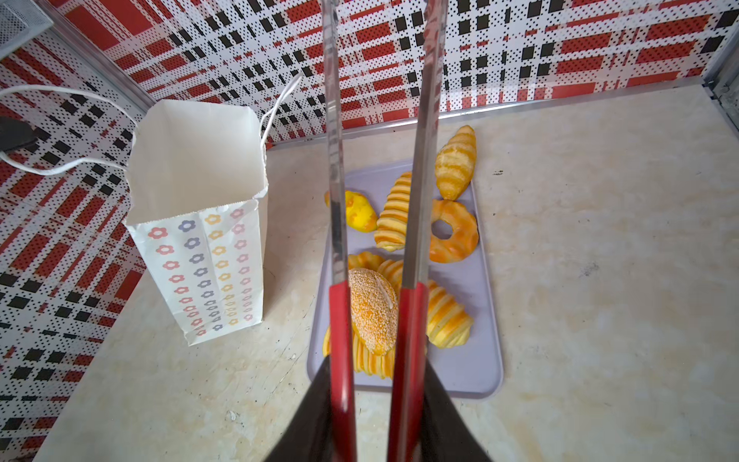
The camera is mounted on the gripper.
What lateral direction should the gripper take to approach the croissant located at 455,159?
=> right
The gripper should line up with the lilac tray located at 468,366; which way should it move sideways?
=> right
On the screen, to get to the lilac tray located at 468,366, which vertical direction does the sesame bun located at 373,294 need to take?
=> down
To get the lilac tray located at 468,366 onto the croissant located at 455,159, is the required image direction down or up?
=> up
